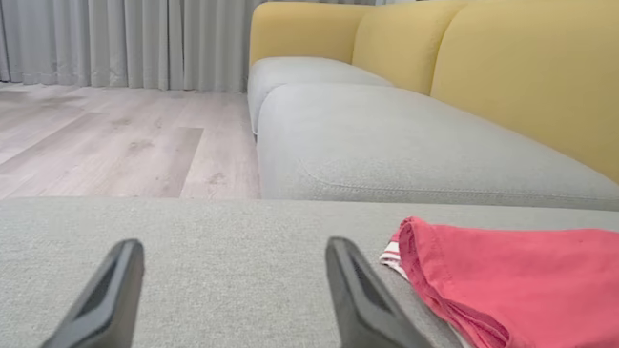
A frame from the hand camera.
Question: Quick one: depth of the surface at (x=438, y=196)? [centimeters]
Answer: 73.3

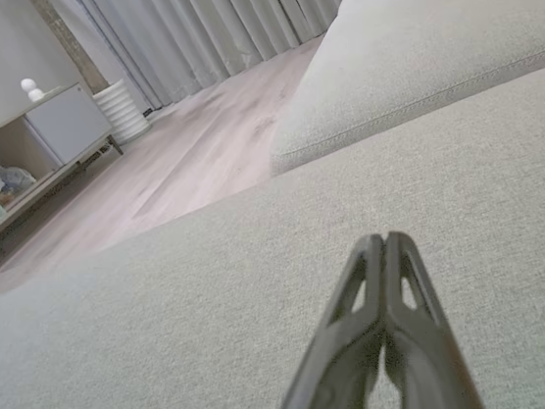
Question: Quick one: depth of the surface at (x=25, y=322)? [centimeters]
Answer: 49.1

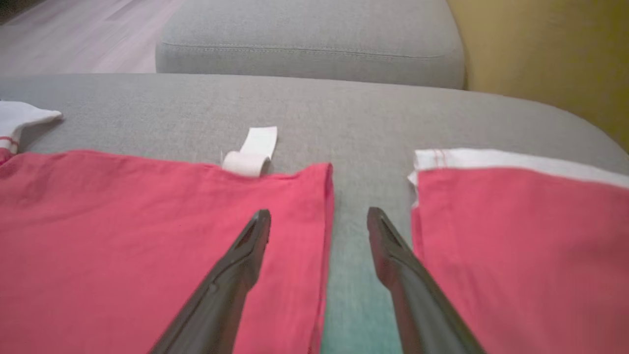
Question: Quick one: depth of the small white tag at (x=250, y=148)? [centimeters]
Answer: 19.0

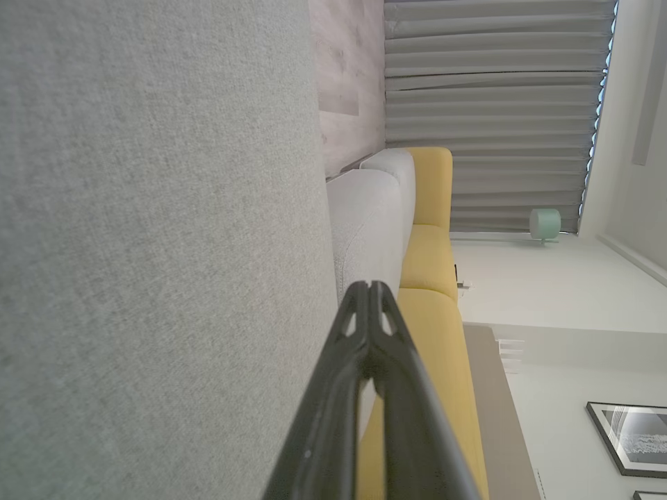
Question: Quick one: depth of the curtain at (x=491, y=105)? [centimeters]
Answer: 313.9

